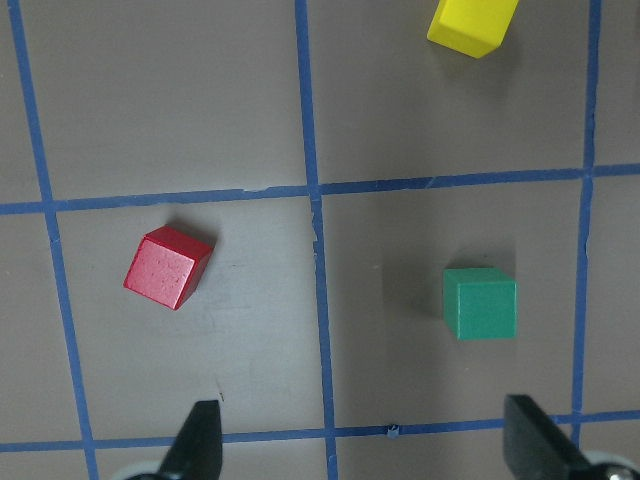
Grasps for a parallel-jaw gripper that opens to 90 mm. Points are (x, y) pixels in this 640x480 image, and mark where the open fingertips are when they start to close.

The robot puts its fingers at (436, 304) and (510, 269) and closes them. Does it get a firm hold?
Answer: Yes

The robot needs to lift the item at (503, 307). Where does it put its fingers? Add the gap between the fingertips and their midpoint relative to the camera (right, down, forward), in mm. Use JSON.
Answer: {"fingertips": [[430, 285], [519, 304]], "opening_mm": 81, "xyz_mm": [134, 47, 407]}

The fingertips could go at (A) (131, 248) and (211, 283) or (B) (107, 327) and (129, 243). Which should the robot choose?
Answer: A

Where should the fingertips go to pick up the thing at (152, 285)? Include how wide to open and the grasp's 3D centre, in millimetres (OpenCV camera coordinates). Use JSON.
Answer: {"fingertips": [[134, 247], [209, 282]], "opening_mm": 71, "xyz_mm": [-131, 20, 404]}

